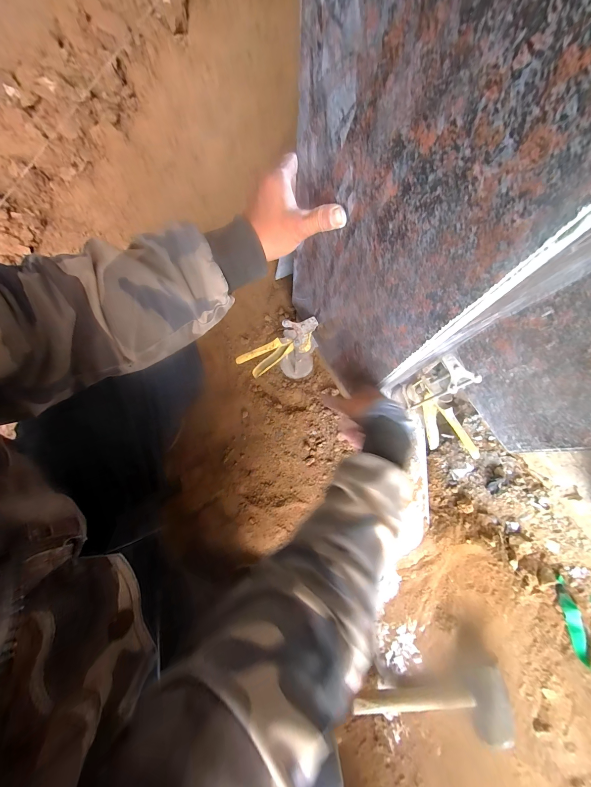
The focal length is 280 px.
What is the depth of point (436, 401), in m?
0.486
